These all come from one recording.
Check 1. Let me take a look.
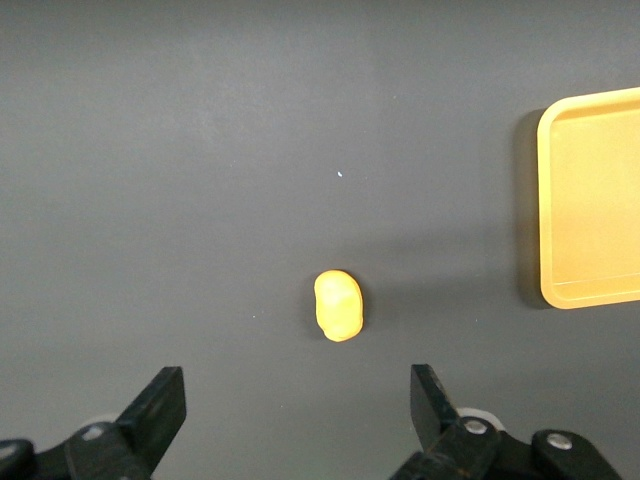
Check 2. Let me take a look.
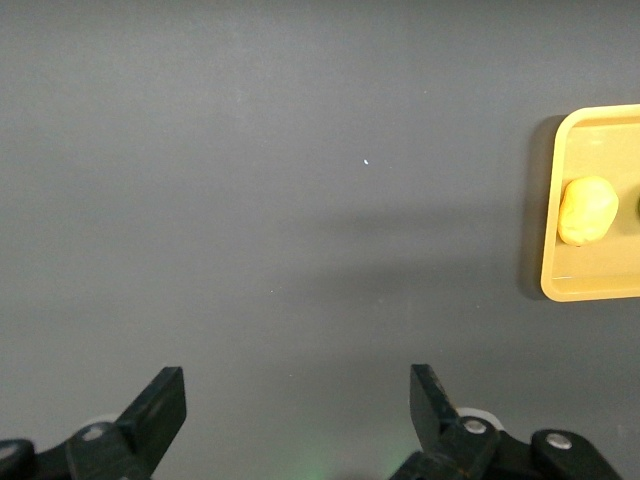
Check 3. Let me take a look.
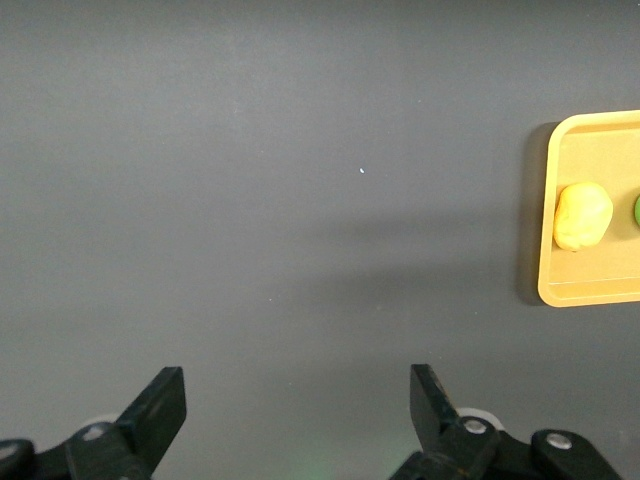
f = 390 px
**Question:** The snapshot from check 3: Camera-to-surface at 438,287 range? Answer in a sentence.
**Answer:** The surface at 438,287 appears at a camera distance of 56.3 cm.

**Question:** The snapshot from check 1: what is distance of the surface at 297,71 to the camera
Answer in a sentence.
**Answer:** The distance between the lens and the surface at 297,71 is 46.3 cm.

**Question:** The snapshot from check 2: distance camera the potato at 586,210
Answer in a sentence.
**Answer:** Measured from the camera, the potato at 586,210 is 49.3 cm away.

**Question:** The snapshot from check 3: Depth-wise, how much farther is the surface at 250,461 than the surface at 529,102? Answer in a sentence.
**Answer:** The offset in depth of the surface at 250,461 relative to the surface at 529,102 is 13.3 cm.

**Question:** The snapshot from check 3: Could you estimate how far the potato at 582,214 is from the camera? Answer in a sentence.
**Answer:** In camera coordinates, the potato at 582,214 has a depth of 49.6 cm.

